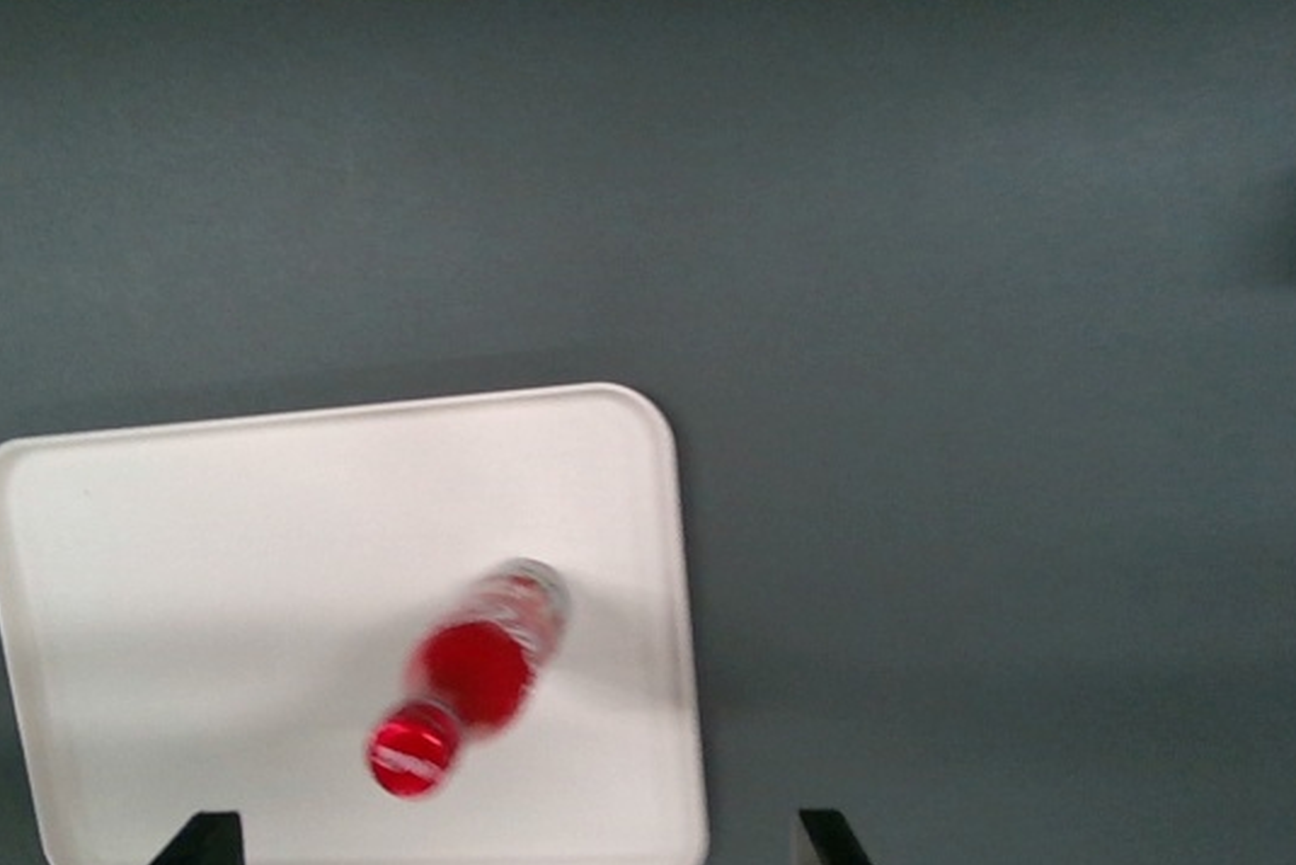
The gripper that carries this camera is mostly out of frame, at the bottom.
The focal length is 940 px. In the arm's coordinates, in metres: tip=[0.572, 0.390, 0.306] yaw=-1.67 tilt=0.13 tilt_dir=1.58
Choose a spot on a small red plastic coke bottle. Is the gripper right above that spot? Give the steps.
Small red plastic coke bottle: pixel (473, 669)
Where the gripper would land: (634, 524)
Error right in the image ≈ -0.052 m
Error up in the image ≈ -0.034 m
Image right, in the arm's axes = (cos(yaw), sin(yaw)) = (cos(-1.67), sin(-1.67)) = (-0.099, -0.995)
Image up, in the arm's axes = (-sin(yaw), cos(yaw)) = (0.995, -0.099)
Move = error right × image right + error up × image up = -0.052 × (-0.099, -0.995) + (-0.034) × (0.995, -0.099) = (-0.029, 0.055) m
Target = tip + move = (0.572, 0.390) + (-0.029, 0.055) = (0.543, 0.445) m
Length of the move = √((-0.029)² + 0.055²) = 0.062 m
Lined up (within 0.02 m)? 0.062 ≥ 0.02, so no
